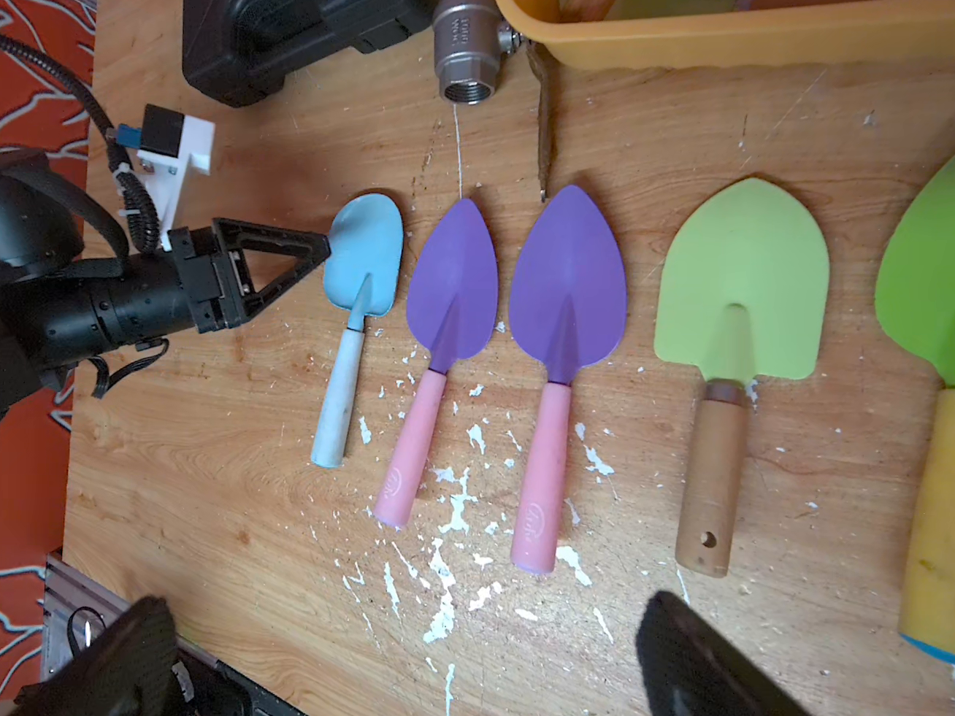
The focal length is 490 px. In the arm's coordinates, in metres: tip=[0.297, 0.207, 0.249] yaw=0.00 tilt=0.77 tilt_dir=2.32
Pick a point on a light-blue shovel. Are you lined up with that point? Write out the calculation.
Light-blue shovel: at (365, 256)
Spot straight below the gripper: (627, 461)
Gap right in the picture: about -0.189 m
Gap up in the picture: about 0.136 m
Picture right, in the arm's axes = (cos(yaw), sin(yaw)) = (cos(0.00), sin(0.00)) = (1.000, 0.000)
Picture up, in the arm's axes = (-sin(yaw), cos(yaw)) = (0.000, 1.000)
Move = gap right * picture right + gap up * picture up = -0.189 * (1.000, 0.000) + 0.136 * (0.000, 1.000) = (-0.189, 0.136) m
New position = tip + move = (0.297, 0.207) + (-0.189, 0.136) = (0.108, 0.343) m
Length of the move = sqrt((-0.189)^2 + 0.136^2) = 0.233 m
Lined up (within 0.02 m)? 0.233 >= 0.02, so no
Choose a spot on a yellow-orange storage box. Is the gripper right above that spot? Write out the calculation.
Yellow-orange storage box: at (785, 28)
Spot straight below the gripper: (627, 461)
Gap right in the picture: about 0.076 m
Gap up in the picture: about 0.179 m
Picture right, in the arm's axes = (cos(yaw), sin(yaw)) = (cos(0.00), sin(0.00)) = (1.000, 0.000)
Picture up, in the arm's axes = (-sin(yaw), cos(yaw)) = (0.000, 1.000)
Move = gap right * picture right + gap up * picture up = 0.076 * (1.000, 0.000) + 0.179 * (0.000, 1.000) = (0.076, 0.179) m
New position = tip + move = (0.297, 0.207) + (0.076, 0.179) = (0.373, 0.386) m
Length of the move = sqrt(0.076^2 + 0.179^2) = 0.194 m
Lined up (within 0.02 m)? 0.194 >= 0.02, so no
